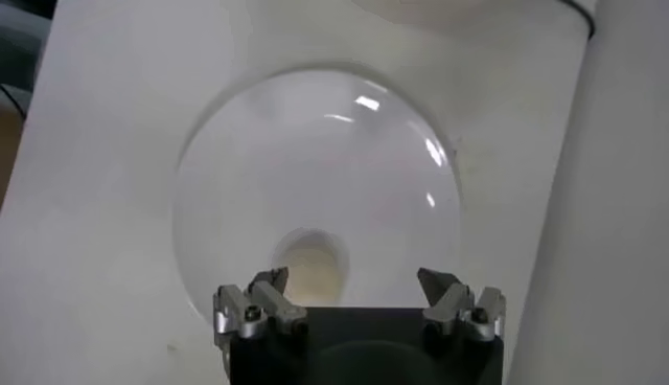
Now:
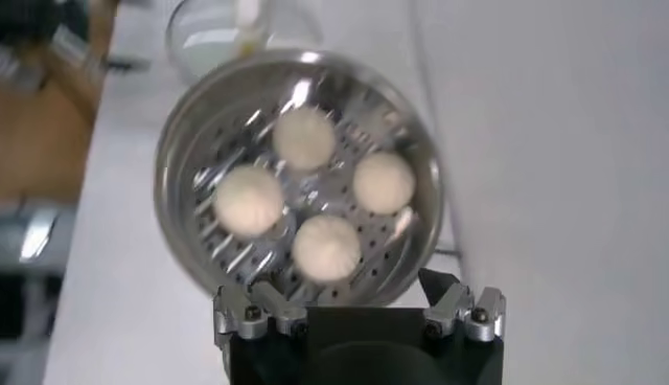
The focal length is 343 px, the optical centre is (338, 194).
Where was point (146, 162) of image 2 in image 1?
out of view
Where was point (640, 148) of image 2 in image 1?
out of view
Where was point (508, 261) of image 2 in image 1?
[636, 63]
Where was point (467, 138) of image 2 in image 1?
out of view
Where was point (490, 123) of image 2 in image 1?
out of view
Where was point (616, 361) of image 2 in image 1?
out of view
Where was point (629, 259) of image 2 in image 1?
out of view
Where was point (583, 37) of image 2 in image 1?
out of view
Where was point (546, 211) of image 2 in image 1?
out of view
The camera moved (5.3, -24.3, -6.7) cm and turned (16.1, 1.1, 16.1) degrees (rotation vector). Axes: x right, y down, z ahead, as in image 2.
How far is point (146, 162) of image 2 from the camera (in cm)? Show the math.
Match in image 1: out of view, so can't triangulate
Depth ≈ 52.2 cm
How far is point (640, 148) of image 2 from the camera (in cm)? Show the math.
Match in image 1: out of view, so can't triangulate
Depth ≈ 51.7 cm
